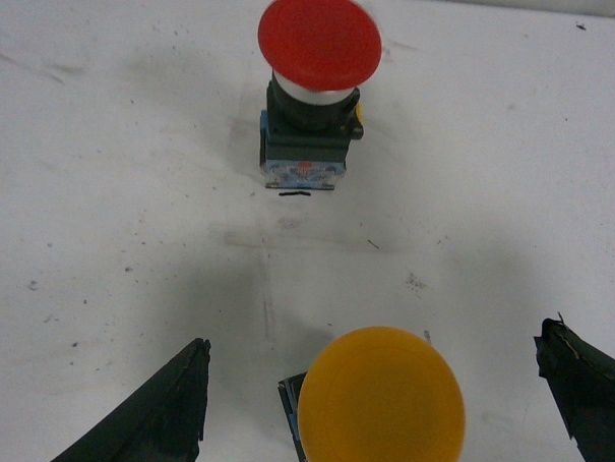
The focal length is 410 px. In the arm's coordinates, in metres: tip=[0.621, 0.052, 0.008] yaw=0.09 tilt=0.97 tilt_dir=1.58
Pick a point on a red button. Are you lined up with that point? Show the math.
Red button: at (317, 43)
Going straight down, the gripper lands at: (357, 339)
Error right in the picture: about -0.014 m
Error up in the picture: about 0.086 m
Picture right, in the arm's axes = (cos(yaw), sin(yaw)) = (cos(0.09), sin(0.09)) = (0.996, 0.090)
Picture up, in the arm's axes = (-sin(yaw), cos(yaw)) = (-0.090, 0.996)
Move = error right * picture right + error up * picture up = -0.014 * (0.996, 0.090) + 0.086 * (-0.090, 0.996) = (-0.022, 0.084) m
Target = tip + move = (0.621, 0.052) + (-0.022, 0.084) = (0.599, 0.136) m
Distance to move = sqrt((-0.022)^2 + 0.084^2) = 0.087 m
Lined up (within 0.02 m)? 0.087 >= 0.02, so no
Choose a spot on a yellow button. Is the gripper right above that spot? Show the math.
Yellow button: at (383, 408)
Going straight down, the gripper lands at: (357, 339)
Error right in the picture: about 0.004 m
Error up in the picture: about -0.016 m
Picture right, in the arm's axes = (cos(yaw), sin(yaw)) = (cos(0.09), sin(0.09)) = (0.996, 0.090)
Picture up, in the arm's axes = (-sin(yaw), cos(yaw)) = (-0.090, 0.996)
Move = error right * picture right + error up * picture up = 0.004 * (0.996, 0.090) + (-0.016) * (-0.090, 0.996) = (0.005, -0.016) m
Target = tip + move = (0.621, 0.052) + (0.005, -0.016) = (0.626, 0.036) m
Distance to move = sqrt(0.005^2 + (-0.016)^2) = 0.017 m
Lined up (within 0.02 m)? 0.017 < 0.02, so yes
